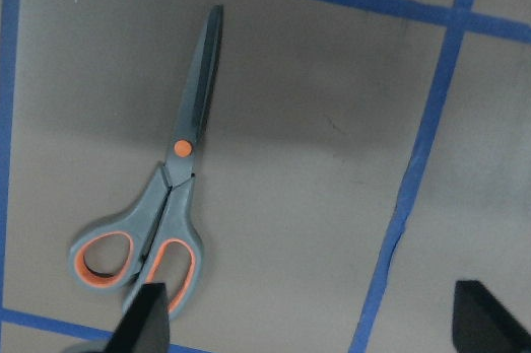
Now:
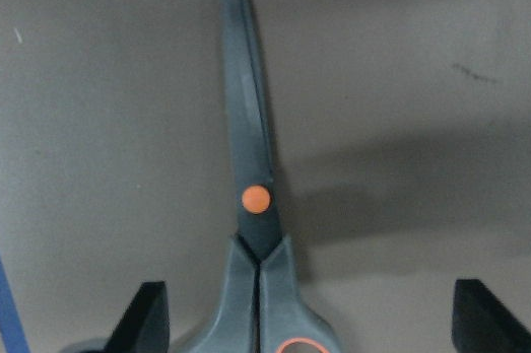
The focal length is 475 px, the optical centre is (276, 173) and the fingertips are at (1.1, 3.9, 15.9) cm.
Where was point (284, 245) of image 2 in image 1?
[189, 181]
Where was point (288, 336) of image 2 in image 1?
[173, 236]
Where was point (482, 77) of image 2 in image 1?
[337, 128]
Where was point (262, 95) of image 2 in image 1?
[208, 90]
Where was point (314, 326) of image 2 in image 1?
[191, 236]
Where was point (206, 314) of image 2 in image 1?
[128, 206]
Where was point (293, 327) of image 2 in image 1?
[178, 232]
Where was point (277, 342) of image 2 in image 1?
[165, 238]
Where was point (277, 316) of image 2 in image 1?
[171, 223]
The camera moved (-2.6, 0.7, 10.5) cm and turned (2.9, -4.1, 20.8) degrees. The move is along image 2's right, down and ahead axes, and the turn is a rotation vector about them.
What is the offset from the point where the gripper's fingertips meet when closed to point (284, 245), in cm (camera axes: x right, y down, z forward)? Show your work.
Match in image 1: (189, 181)
Lens distortion: small
Without the rotation = (189, 181) rotated by (-2.9, 4.1, -20.8) degrees = (235, 229)
Shift in x = 235 - 284 = -49 px
Pixels from centre = 235 - 276 = -41 px
Depth = (focal length * move right - pixels from centre * move ahead) / shift = (475 * (-2.6) - (-41) * 10.5) / (-49) = (-1235 - (-430.5)) / (-49) = -804.5 / (-49) = 16.4 cm
Right of the camera = (x - centre x) * depth / focal length = (284 - 276) * 16.4 / 475 = 0.3 cm
Down from the camera = (y - centre y) * depth / focal length = (245 - 173) * 16.4 / 475 = 2.5 cm
From the fingertips = (right, down, depth) - fingertips = (0.3, 2.5, 16.4) - (1.1, 3.9, 15.9) = (-0.8, -1.4, 0.5) cm
Would the fingertips close on that exact spot? maybe
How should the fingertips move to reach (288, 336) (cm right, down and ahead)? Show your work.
Match in image 1: (173, 236)
Lens distortion: small
Without the rotation = (173, 236) rotated by (-2.9, 4.1, -20.8) degrees = (240, 286)
Shift in y = 286 - 336 = -50 px
Pixels from centre = 286 - 173 = 113 px
Depth = (focal length * move down - pixels from centre * move ahead) / shift = (475 * 0.7 - 113 * 10.5) / (-50) = (332.5 - 1186.5) / (-50) = -854 / (-50) = 17.1 cm
Right of the camera = (x - centre x) * depth / focal length = (288 - 276) * 17.1 / 475 = 0.4 cm
Down from the camera = (y - centre y) * depth / focal length = (336 - 173) * 17.1 / 475 = 5.9 cm
From the fingertips = (right, down, depth) - fingertips = (0.4, 5.9, 17.1) - (1.1, 3.9, 15.9) = (-0.7, 2.0, 1.2) cm
Would the fingertips close on that exact spot? no
